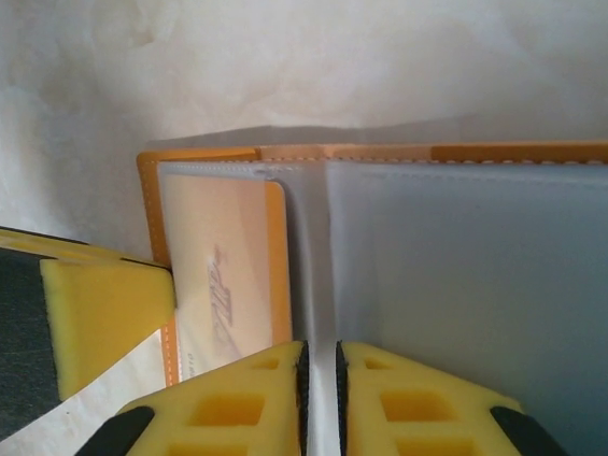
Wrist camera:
Does the VIP card @ (229,262) lie left or right of the jaws?
[1] left
[2] right
-> [1]
up or down, gripper frame, gripper line to the VIP card @ (229,262), how far
-> up 1.2cm
The VIP card @ (229,262): how far in front of the fingers, along the direction the hand points?
[1] 2.2cm
[2] 3.7cm
-> [1]
